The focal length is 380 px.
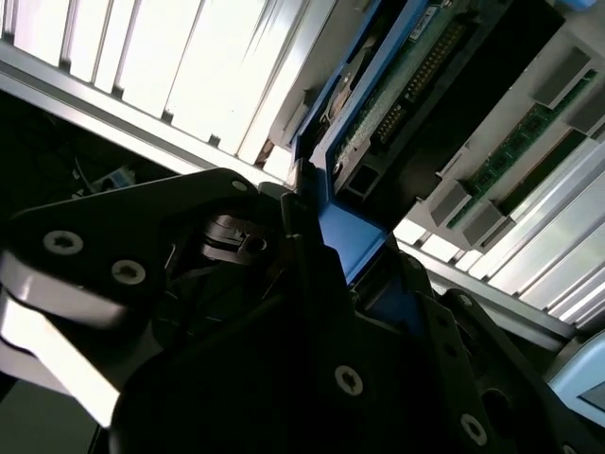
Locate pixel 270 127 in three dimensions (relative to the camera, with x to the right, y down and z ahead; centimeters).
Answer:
(-2.3, -7.5, 28.7)

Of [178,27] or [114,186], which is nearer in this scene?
[178,27]

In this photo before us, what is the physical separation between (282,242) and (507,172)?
252 mm

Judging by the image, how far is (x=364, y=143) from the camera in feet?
0.411

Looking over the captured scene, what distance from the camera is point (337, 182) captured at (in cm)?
13.3

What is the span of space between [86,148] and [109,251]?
1.305 m

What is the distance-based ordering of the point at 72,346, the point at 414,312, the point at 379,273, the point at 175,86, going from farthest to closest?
the point at 175,86 → the point at 379,273 → the point at 414,312 → the point at 72,346

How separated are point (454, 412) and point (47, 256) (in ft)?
0.257

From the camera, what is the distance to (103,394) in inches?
2.42

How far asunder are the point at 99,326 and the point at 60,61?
287 millimetres

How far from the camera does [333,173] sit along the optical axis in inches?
5.49

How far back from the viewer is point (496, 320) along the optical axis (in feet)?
1.258

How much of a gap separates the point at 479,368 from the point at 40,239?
0.362ft

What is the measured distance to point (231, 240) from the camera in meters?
0.107

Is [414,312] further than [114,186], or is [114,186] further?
[114,186]

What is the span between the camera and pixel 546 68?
0.826 ft

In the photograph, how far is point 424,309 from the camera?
98 mm

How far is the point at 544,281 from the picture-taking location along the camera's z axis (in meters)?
0.356

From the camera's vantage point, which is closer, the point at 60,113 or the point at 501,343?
the point at 501,343

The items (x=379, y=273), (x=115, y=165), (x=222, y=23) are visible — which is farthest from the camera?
(x=115, y=165)

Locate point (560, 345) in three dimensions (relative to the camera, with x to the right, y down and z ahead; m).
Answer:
(0.278, 0.129, 0.397)

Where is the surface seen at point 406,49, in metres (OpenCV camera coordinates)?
(0.035, -0.059, 0.125)

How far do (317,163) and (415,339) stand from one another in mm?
88
